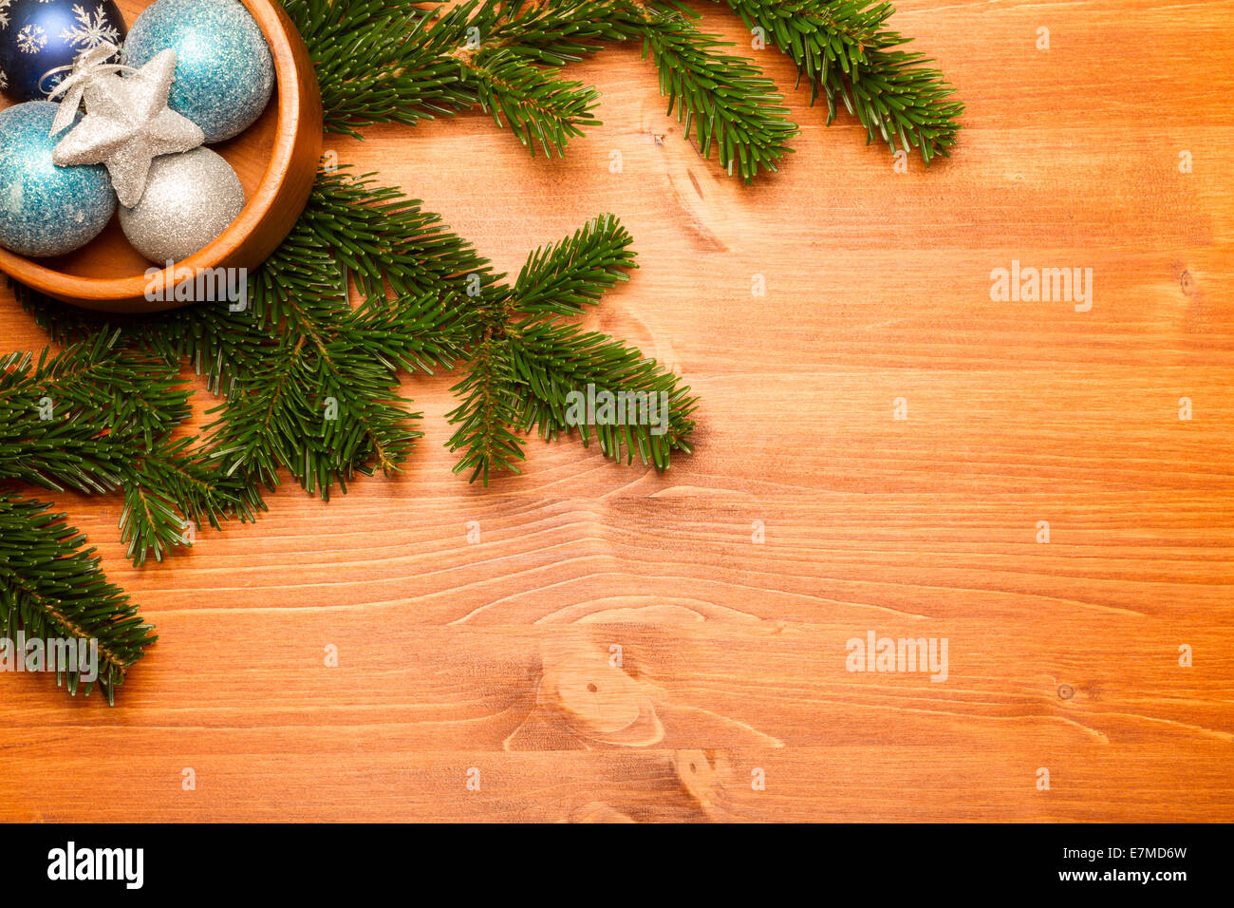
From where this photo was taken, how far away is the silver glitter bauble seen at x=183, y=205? 20.2 inches
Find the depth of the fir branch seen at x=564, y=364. 21.9 inches
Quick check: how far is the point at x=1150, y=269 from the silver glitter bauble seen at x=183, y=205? 19.2 inches
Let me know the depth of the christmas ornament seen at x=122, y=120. 19.7 inches
